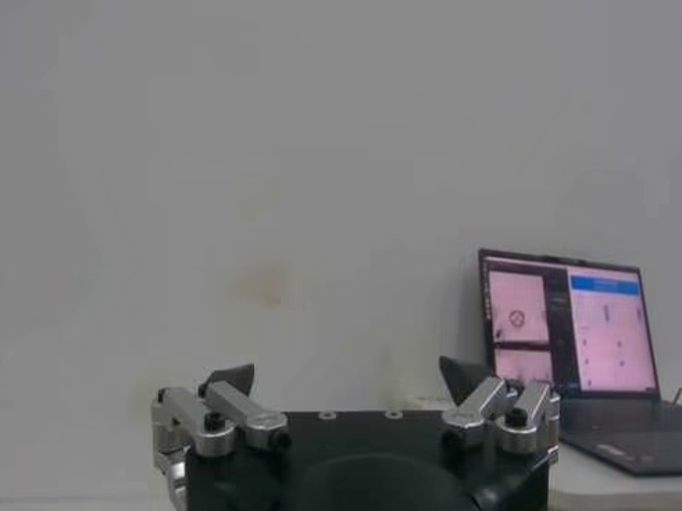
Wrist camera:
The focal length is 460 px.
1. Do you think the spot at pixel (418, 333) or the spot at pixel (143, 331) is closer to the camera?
spot at pixel (143, 331)
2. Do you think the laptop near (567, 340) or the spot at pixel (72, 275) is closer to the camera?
spot at pixel (72, 275)
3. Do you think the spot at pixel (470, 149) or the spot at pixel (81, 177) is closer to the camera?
spot at pixel (81, 177)
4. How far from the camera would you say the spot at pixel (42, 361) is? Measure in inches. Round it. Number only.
25
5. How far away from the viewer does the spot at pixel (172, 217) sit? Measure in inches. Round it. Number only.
27
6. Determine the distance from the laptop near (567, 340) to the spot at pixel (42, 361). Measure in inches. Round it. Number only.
33
